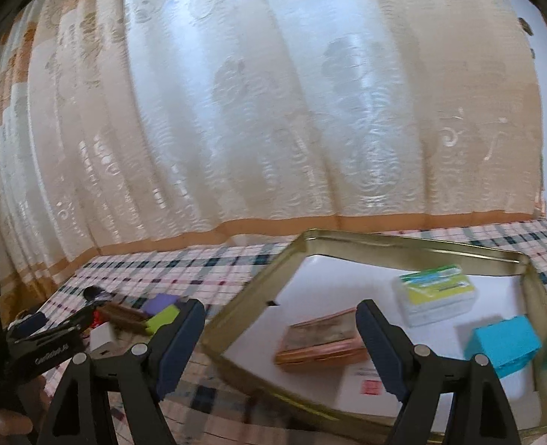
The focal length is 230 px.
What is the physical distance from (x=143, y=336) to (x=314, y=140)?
337 millimetres

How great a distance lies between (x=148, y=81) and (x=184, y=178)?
189mm

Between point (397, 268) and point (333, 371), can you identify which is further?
point (397, 268)

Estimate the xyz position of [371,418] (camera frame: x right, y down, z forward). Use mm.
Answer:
(56, 110, 87)

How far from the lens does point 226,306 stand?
18.5 cm

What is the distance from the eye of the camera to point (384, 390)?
0.102m

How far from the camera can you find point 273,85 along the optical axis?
0.268 m

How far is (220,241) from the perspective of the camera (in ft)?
1.357

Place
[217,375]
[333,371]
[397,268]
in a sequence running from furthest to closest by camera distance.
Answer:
[397,268] → [217,375] → [333,371]

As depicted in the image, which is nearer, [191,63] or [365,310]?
[365,310]

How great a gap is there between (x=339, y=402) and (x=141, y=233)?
481mm

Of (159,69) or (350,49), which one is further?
(159,69)

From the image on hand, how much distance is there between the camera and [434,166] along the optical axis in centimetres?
28.4

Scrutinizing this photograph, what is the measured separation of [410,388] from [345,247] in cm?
23.2

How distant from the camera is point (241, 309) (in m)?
0.201

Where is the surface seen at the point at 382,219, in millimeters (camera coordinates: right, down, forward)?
(172, -7, 336)

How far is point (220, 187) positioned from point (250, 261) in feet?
0.467

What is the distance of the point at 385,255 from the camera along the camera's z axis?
0.249 metres

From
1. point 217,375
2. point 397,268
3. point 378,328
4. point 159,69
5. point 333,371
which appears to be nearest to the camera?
point 378,328

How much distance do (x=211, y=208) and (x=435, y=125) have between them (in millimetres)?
392

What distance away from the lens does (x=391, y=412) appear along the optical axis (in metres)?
0.086

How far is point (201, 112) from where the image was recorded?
346 mm

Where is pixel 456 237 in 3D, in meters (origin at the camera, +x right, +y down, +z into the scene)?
(0.288, 0.018, 0.280)
